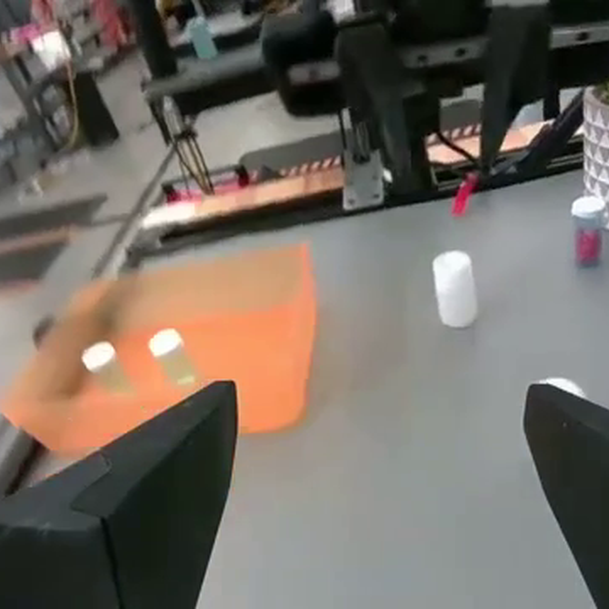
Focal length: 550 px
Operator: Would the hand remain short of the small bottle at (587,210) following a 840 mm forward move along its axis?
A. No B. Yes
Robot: A. No
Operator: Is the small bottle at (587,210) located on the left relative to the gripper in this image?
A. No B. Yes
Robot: A. No
